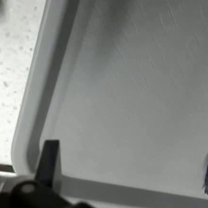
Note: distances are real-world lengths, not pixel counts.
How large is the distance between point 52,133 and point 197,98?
11.2cm

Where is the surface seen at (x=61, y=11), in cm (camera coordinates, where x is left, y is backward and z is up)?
(2.4, -20.0, 5.3)

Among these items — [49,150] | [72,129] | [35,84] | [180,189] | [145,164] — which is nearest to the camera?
[49,150]

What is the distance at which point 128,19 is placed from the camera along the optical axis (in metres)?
0.224

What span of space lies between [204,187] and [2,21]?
0.217 m

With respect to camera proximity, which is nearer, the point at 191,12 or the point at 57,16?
the point at 57,16

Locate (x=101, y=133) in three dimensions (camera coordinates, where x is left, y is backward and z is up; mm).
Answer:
(2, -272, -23)

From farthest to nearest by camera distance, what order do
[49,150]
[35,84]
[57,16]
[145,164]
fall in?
[145,164], [35,84], [57,16], [49,150]

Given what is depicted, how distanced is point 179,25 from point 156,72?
36 mm

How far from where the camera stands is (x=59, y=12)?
7.84 inches

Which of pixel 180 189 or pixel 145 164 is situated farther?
pixel 180 189

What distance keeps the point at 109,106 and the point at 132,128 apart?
0.029 metres

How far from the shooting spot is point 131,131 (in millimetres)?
274

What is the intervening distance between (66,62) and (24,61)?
28 mm

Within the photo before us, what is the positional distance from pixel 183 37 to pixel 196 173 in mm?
130

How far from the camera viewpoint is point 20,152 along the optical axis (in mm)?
254

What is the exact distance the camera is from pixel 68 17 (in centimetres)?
21.4

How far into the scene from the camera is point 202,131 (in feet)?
0.922

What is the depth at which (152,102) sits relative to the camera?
0.857ft

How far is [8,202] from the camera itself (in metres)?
0.113

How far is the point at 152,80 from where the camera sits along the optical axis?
0.250 m

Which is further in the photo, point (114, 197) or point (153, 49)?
point (114, 197)

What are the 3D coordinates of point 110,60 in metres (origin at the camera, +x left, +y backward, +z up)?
(-0.004, -0.238, 0.029)
